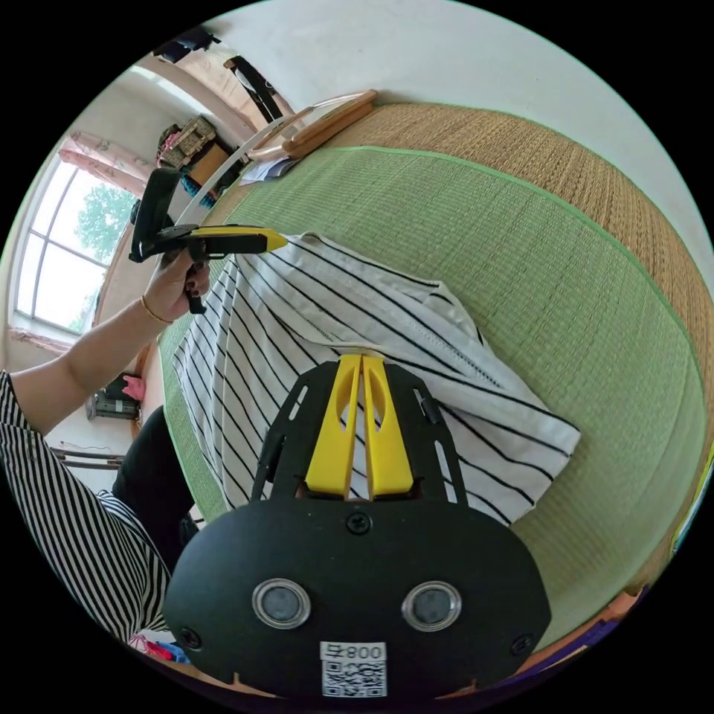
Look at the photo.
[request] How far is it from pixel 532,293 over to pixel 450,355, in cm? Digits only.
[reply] 12.2
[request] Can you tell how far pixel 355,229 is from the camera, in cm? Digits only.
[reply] 28.0
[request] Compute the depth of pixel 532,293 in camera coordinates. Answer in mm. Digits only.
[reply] 172
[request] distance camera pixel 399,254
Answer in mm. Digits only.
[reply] 244
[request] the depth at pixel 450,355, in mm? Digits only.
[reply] 186
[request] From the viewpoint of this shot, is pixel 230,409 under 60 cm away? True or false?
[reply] True
